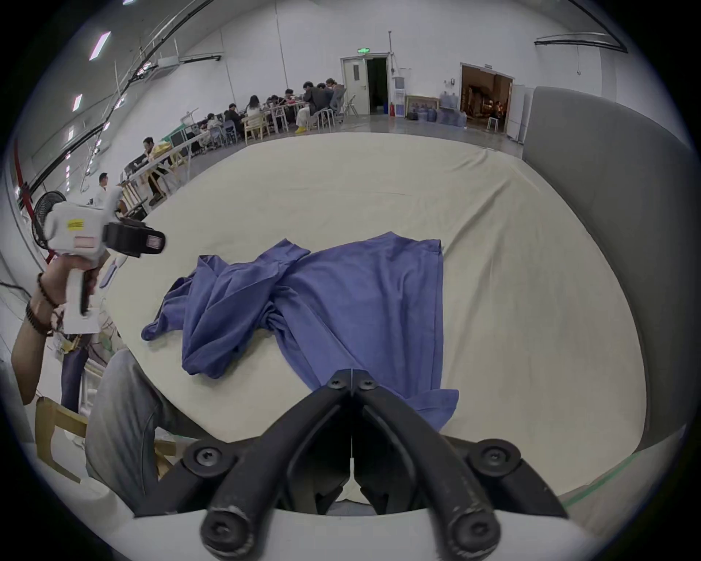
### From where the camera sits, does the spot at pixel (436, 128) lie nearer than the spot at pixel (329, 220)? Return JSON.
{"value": false}

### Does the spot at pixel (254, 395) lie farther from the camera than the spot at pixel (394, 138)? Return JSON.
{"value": false}

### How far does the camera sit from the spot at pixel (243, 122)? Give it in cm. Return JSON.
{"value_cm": 376.1}

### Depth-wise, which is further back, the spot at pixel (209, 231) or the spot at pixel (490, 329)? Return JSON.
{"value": "spot at pixel (209, 231)"}

